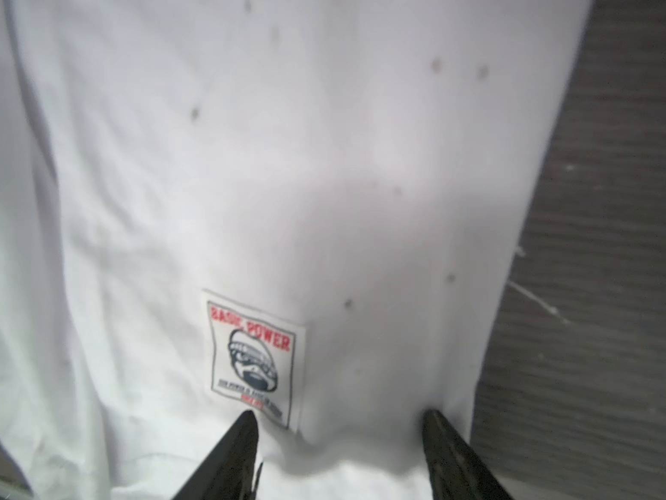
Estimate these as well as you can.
How far vertically does the label at pixel (x=256, y=361) sit from the gripper's forward line, in the gripper's own frame in inches?
Answer: 0.7 up
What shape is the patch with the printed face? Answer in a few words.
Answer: Rectangular
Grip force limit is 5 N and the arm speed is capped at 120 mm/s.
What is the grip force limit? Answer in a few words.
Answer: 5 N
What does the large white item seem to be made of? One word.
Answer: Fabric
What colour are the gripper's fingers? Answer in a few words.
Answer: Black
